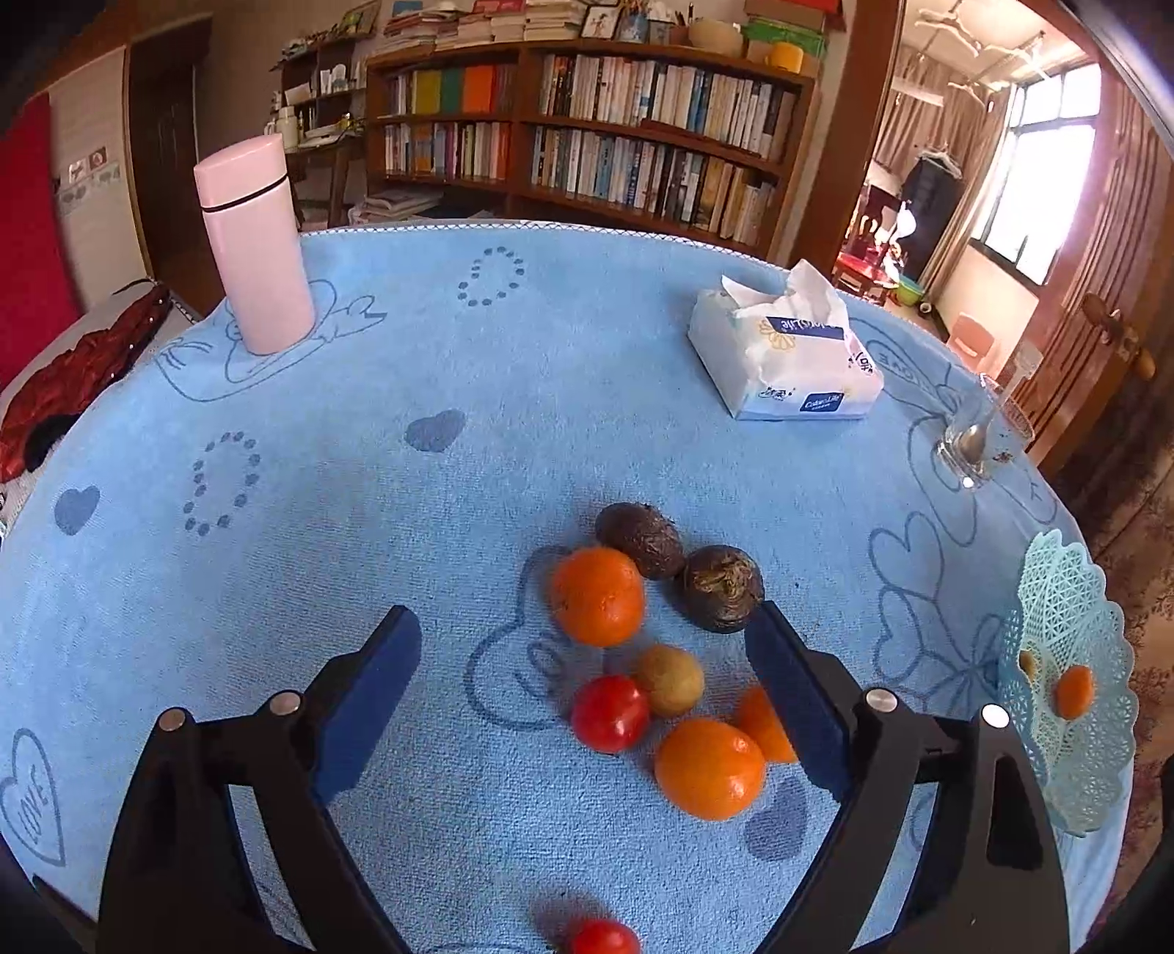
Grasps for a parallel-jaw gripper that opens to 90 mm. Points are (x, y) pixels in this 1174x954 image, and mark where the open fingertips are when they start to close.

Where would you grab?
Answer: [[532, 738], [721, 663]]

